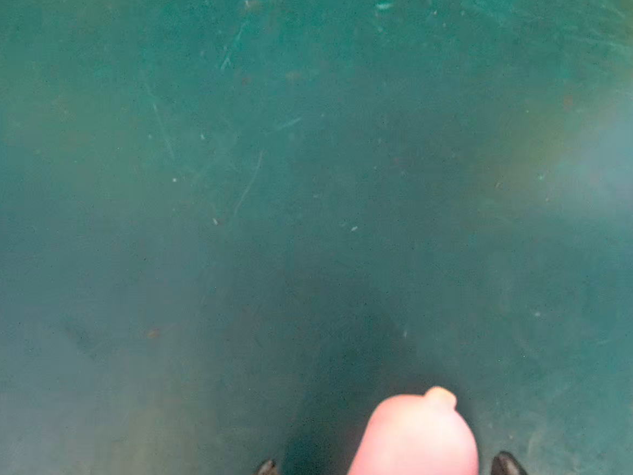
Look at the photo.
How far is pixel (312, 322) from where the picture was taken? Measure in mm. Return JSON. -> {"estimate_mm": 108}
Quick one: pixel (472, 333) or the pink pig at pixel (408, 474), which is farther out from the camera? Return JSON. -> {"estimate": "pixel (472, 333)"}
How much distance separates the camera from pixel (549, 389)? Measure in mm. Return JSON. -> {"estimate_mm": 95}
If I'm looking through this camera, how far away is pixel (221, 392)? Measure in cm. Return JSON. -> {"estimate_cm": 10.7}
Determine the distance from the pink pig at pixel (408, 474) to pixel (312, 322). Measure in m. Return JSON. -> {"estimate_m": 0.045}
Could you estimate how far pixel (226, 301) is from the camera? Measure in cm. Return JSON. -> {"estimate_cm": 11.3}
